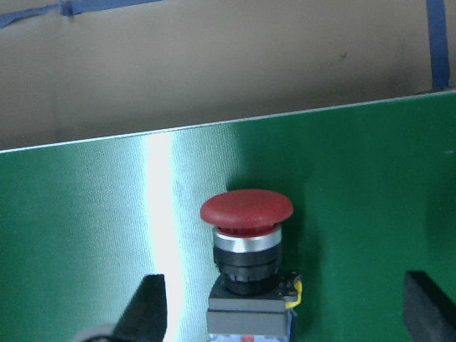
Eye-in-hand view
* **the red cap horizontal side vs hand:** left
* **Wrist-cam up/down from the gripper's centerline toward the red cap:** up
